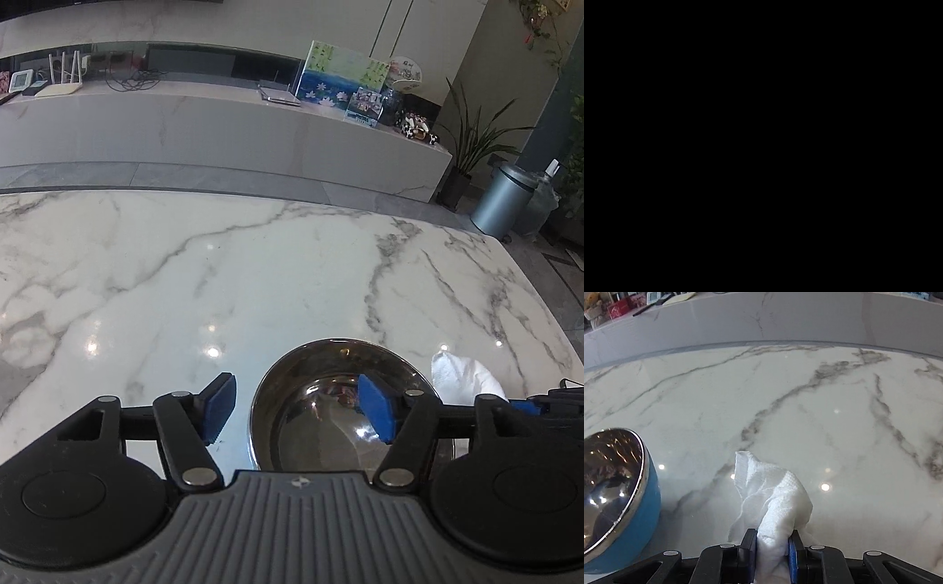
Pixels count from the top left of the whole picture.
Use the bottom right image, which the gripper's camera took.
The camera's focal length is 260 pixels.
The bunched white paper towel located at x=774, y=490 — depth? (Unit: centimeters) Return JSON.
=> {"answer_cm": 14.3}
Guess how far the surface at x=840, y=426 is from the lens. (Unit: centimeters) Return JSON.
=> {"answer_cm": 26.5}
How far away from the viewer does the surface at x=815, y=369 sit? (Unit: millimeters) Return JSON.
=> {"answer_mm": 351}
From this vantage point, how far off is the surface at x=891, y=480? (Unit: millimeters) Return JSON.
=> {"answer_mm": 209}
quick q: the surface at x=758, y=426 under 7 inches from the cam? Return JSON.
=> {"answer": false}
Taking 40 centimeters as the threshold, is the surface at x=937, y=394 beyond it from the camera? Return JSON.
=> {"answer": false}
